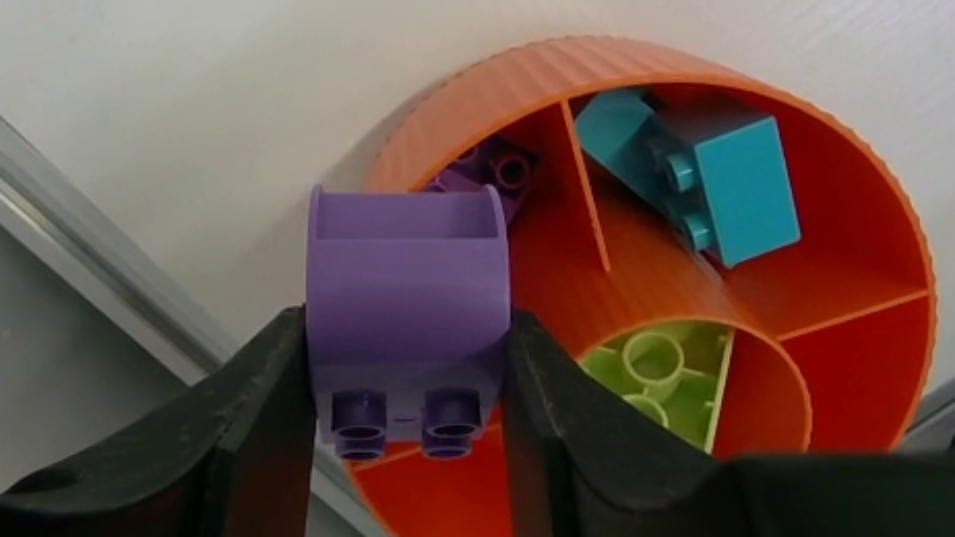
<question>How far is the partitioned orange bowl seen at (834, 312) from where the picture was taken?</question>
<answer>19.5 centimetres</answer>
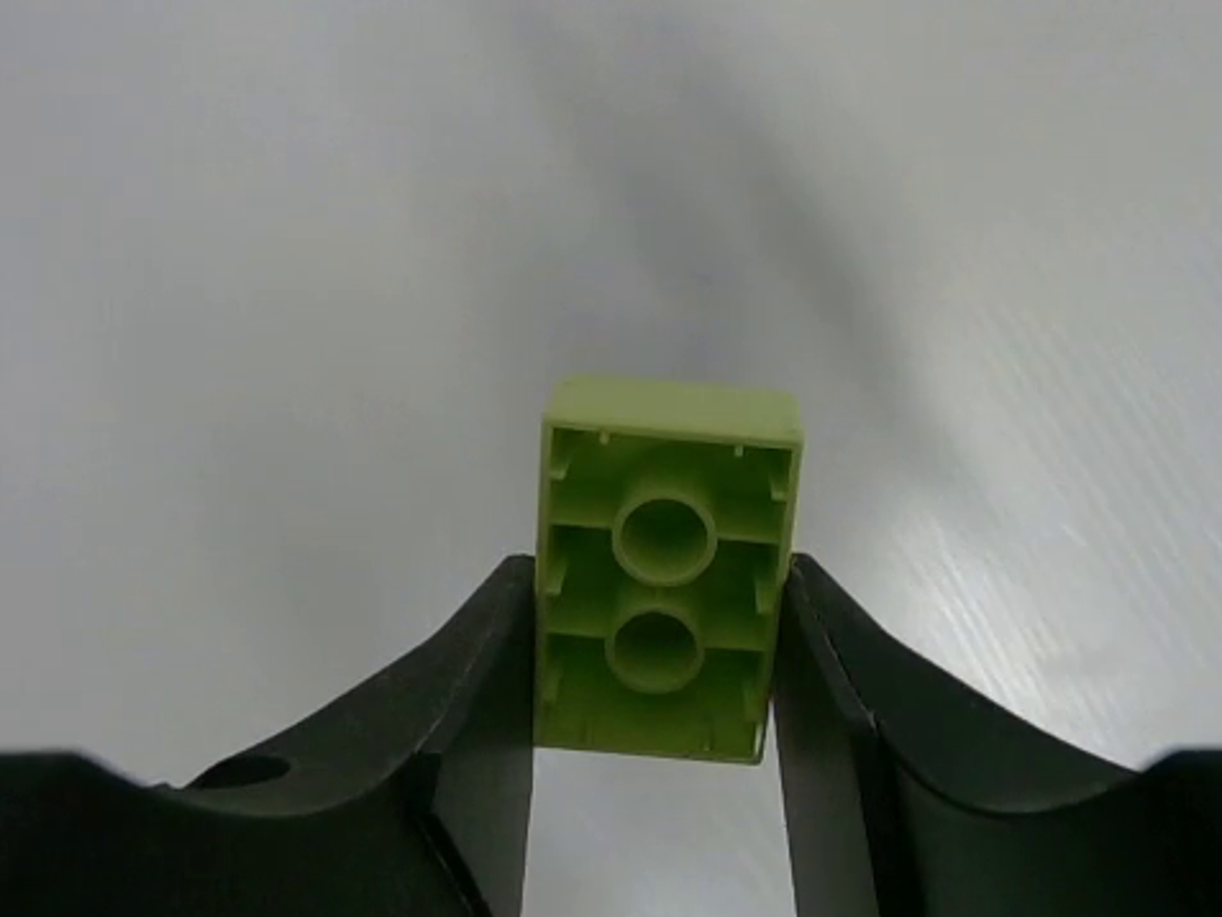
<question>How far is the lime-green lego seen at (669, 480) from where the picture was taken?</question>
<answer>12.1 centimetres</answer>
